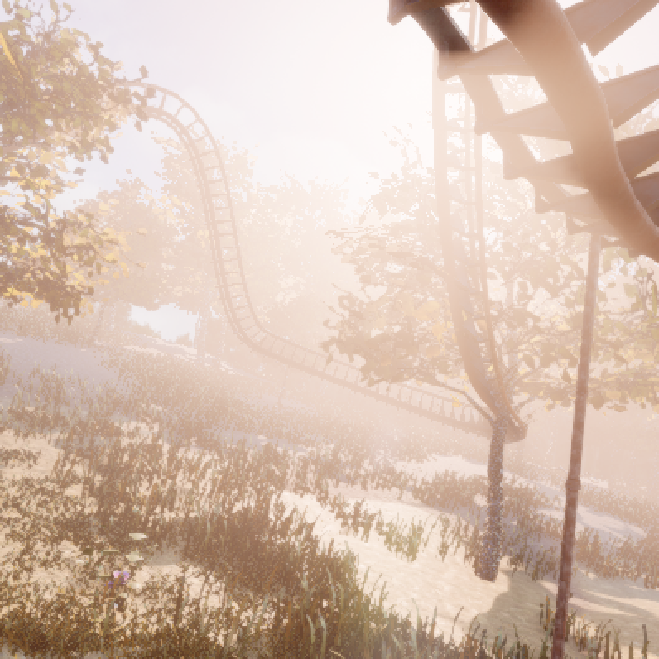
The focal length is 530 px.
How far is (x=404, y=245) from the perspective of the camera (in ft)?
65.6

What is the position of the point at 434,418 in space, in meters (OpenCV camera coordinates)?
(8.23, 6.95, 39.66)

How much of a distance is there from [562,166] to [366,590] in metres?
14.5

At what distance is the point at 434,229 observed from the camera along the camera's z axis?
61.5 ft

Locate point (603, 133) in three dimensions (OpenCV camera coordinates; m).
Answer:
(2.32, -1.63, 4.40)

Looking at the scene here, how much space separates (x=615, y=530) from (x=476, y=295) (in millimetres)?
26985

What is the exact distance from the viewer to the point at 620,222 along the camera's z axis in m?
5.60

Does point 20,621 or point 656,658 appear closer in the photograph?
point 20,621

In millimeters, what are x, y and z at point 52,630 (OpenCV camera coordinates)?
(-5147, 5686, 10048)

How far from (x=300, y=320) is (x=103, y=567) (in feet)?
132

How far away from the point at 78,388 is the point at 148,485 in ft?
44.3

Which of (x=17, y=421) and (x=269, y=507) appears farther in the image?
(x=17, y=421)

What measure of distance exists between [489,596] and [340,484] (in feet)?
38.9

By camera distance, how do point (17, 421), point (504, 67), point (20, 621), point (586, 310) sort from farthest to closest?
point (17, 421) > point (20, 621) > point (586, 310) > point (504, 67)

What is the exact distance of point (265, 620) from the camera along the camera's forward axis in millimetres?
12498

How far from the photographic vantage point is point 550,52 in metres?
3.68

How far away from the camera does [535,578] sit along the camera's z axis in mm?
20382

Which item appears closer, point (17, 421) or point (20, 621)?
point (20, 621)

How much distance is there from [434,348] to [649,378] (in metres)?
10.6

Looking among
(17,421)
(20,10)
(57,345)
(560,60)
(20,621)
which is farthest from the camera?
(57,345)

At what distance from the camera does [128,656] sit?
31.6ft

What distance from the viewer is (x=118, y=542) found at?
51.9ft

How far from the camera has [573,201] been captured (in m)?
6.47
